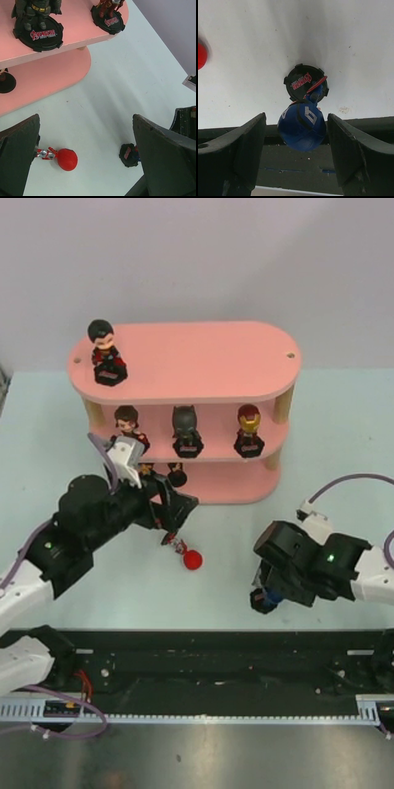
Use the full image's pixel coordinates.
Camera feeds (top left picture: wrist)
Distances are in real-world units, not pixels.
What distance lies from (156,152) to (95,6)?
229 millimetres

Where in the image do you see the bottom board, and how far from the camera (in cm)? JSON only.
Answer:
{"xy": [45, 75], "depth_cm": 34.8}

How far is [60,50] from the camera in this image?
20.1 centimetres

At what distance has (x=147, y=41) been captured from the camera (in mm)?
640

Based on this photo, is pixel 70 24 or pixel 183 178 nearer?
pixel 183 178

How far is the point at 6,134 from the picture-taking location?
0.305ft

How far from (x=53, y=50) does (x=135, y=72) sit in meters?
0.385

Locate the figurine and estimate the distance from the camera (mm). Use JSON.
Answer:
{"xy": [64, 158], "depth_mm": 295}

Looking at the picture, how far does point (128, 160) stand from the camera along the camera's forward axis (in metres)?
0.387

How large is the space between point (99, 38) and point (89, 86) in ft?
0.661

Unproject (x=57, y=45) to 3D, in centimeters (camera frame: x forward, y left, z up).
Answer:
(18.4, 4.8, 6.1)

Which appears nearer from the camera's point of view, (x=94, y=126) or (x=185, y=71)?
(x=94, y=126)

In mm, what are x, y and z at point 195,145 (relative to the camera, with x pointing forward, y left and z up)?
(78, -46, -23)

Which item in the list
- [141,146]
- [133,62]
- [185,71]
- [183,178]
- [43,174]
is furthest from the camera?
[185,71]

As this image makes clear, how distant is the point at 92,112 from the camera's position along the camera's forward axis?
40.1 cm

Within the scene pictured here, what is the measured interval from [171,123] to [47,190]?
408 millimetres

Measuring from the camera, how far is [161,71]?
1.979ft

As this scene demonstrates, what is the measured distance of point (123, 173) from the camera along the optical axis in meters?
0.374

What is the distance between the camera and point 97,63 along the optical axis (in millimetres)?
473
